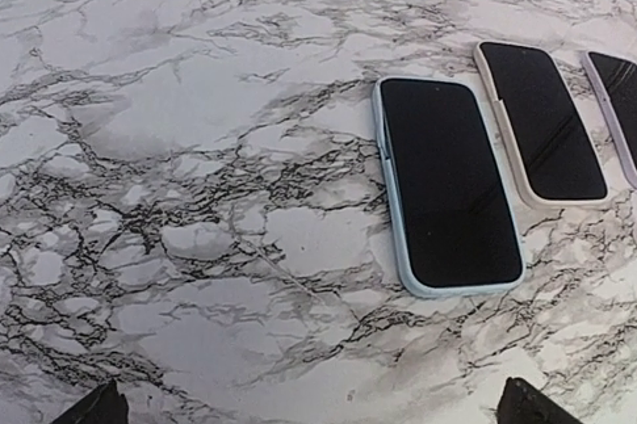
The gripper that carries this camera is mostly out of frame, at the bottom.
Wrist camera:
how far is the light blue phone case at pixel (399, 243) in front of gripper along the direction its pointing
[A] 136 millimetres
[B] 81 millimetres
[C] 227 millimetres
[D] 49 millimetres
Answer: A
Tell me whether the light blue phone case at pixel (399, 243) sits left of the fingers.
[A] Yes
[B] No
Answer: B
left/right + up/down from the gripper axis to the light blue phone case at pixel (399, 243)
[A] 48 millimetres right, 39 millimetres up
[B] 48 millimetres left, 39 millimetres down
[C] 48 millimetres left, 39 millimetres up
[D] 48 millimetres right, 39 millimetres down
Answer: D
